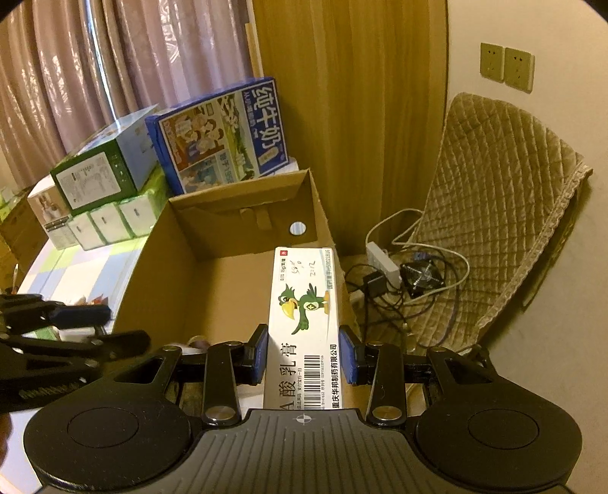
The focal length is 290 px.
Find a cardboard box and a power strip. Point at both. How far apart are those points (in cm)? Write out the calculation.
Cardboard box: pixel (224, 136), depth ≈ 52.1 cm
Power strip: pixel (379, 259), depth ≈ 74.9 cm
Difference across the image ≈ 43.9 cm
Depth difference = 74.9 - 52.1 = 22.8 cm
Distance = sqrt(difference across the image^2 + depth difference^2) = sqrt(43.9^2 + 22.8^2) = 49.5 cm
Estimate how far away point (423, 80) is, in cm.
60.5
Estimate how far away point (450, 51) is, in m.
0.53
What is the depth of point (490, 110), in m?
0.45
